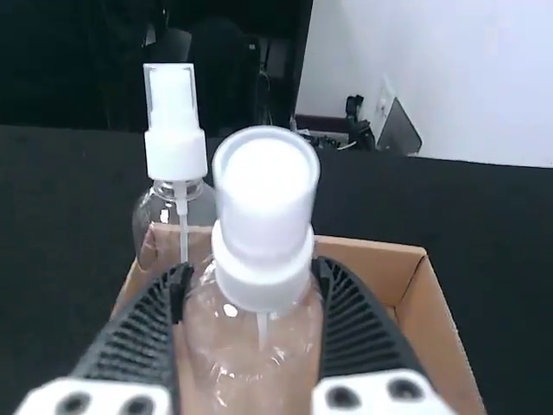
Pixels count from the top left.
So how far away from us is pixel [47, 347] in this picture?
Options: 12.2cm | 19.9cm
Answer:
19.9cm
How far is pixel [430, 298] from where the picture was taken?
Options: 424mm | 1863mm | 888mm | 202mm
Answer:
202mm
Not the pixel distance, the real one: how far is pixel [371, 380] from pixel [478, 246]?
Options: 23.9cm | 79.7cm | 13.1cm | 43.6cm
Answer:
23.9cm
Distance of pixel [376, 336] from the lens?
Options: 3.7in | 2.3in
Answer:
3.7in
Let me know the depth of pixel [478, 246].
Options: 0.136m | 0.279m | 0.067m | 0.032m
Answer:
0.279m
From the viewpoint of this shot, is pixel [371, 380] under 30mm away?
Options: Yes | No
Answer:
No
